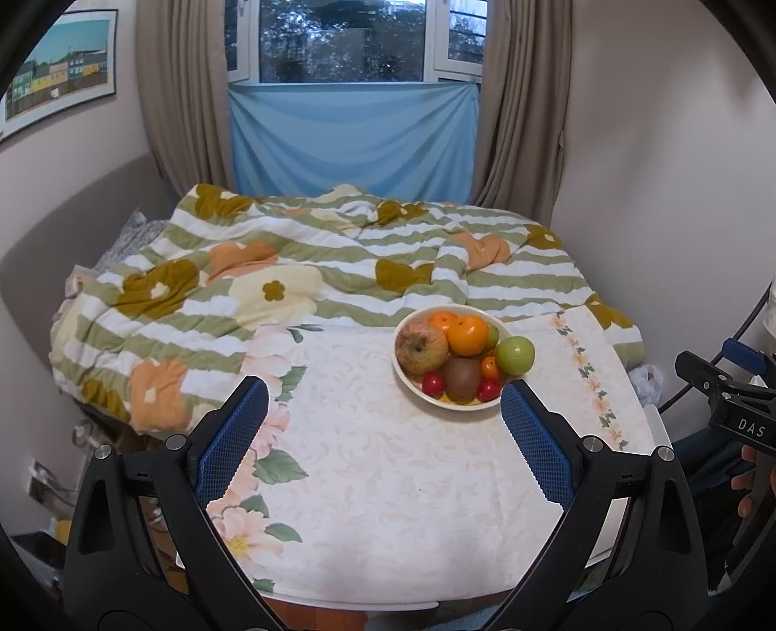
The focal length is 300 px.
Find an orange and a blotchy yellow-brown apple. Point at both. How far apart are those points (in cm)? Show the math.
Orange: at (467, 335), depth ≈ 37.7 cm
Blotchy yellow-brown apple: at (421, 348), depth ≈ 38.6 cm
Offset across the image ≈ 6.2 cm
Depth offset = 38.6 - 37.7 = 0.9 cm
Distance = sqrt(offset across the image^2 + depth offset^2) = sqrt(6.2^2 + 0.9^2) = 6.3 cm
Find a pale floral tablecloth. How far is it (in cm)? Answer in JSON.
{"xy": [388, 486], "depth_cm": 29.4}
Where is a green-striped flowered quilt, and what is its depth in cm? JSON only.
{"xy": [315, 272], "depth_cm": 84.7}
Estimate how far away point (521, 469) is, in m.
0.30
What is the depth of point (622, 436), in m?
0.31
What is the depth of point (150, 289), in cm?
74.9
